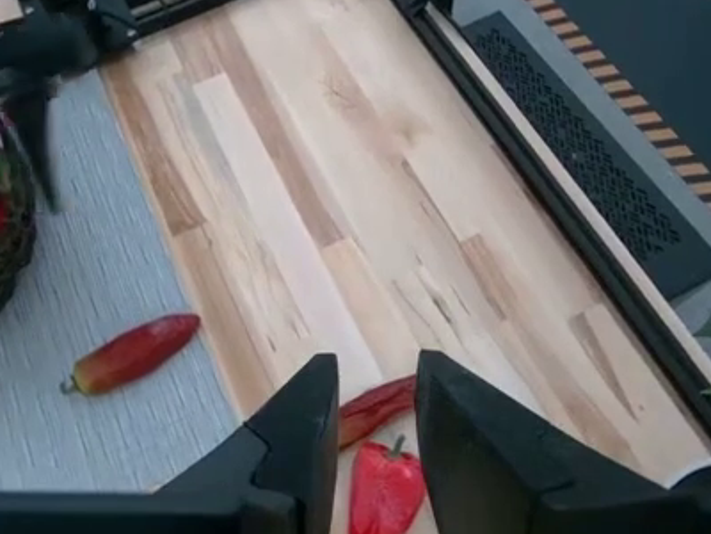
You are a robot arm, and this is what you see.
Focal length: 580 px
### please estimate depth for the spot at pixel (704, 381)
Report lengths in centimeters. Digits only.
50.9

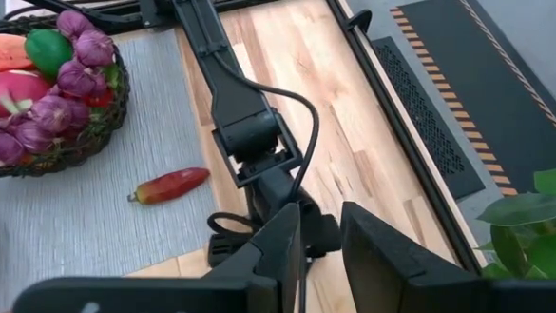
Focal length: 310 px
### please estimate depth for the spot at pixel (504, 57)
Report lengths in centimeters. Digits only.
172.4

